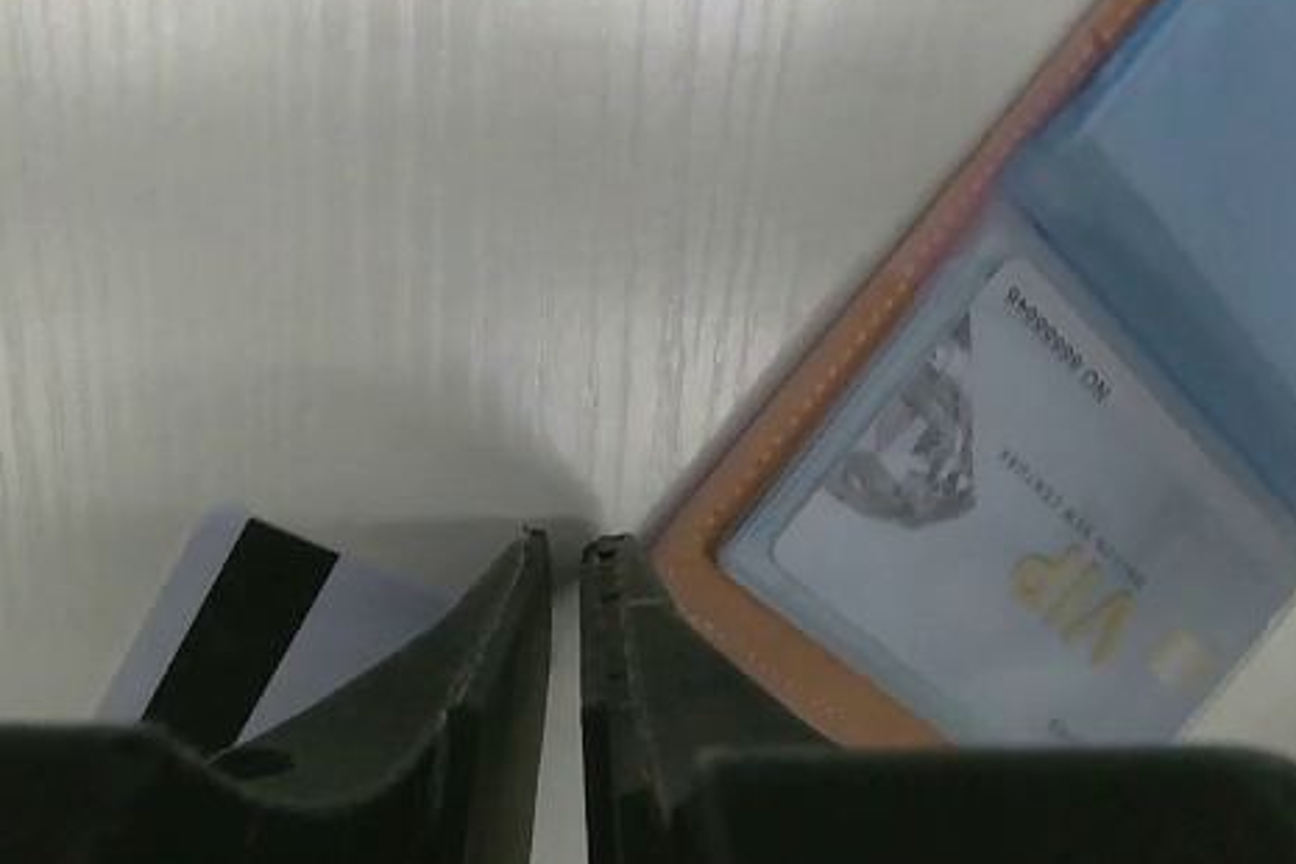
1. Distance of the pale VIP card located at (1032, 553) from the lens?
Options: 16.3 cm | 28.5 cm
16.3 cm
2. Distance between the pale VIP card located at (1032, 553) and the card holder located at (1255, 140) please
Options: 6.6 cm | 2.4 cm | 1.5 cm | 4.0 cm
6.6 cm
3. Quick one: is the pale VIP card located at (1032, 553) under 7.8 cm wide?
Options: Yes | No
Yes
